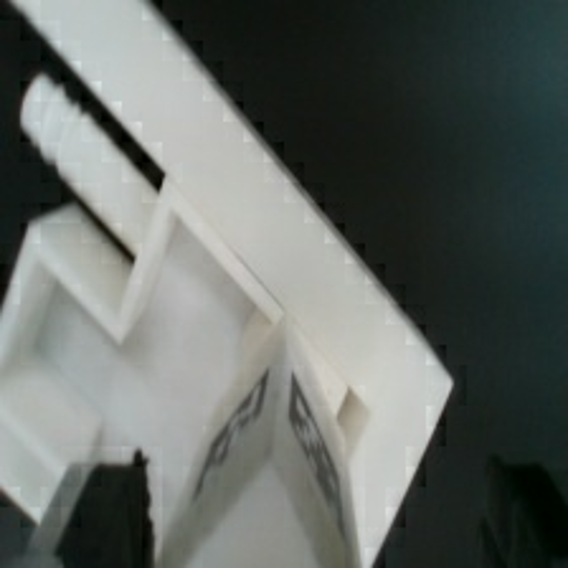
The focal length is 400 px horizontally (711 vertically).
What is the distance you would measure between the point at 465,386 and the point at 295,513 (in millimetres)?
122

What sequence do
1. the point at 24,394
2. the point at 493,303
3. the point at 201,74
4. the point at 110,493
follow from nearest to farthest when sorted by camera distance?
1. the point at 110,493
2. the point at 201,74
3. the point at 24,394
4. the point at 493,303

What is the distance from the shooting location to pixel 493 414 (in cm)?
17.0

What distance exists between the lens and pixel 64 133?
0.134 meters

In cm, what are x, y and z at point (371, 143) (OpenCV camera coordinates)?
(3.2, -2.9, 15.3)

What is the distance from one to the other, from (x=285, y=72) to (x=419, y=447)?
89 millimetres

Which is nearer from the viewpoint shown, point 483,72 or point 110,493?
point 110,493

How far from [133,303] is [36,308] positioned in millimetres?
44

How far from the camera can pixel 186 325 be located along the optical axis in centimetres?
15.9

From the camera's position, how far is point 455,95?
0.152 metres

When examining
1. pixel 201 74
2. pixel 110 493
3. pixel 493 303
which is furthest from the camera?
pixel 493 303

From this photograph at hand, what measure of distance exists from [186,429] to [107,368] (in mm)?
34

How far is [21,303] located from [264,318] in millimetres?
80

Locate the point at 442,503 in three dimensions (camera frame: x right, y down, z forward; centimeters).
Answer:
(6.7, 5.5, 17.4)

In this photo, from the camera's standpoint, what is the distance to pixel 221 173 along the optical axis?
125 millimetres

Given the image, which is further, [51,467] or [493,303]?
[493,303]

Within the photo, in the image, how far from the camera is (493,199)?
0.518ft

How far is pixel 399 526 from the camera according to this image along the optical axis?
0.175 m

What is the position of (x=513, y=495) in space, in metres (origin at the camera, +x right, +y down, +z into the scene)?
(0.042, 0.023, 0.075)

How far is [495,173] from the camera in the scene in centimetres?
15.7

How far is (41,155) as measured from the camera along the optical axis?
0.149 metres

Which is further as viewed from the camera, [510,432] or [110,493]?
[510,432]
